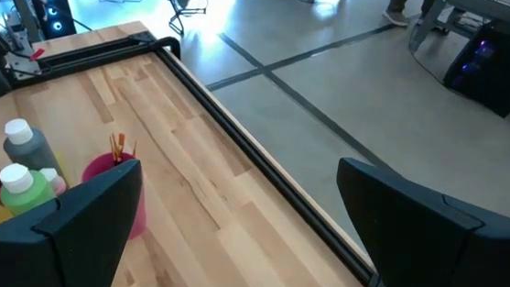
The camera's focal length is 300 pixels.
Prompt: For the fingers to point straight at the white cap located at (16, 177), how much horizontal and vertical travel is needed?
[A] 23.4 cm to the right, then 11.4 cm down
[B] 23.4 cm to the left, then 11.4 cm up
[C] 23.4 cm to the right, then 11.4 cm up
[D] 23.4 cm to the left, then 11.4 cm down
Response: D

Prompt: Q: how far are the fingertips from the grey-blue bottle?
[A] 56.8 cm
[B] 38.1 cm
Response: B

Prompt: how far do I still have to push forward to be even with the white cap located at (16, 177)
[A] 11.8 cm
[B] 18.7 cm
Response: B

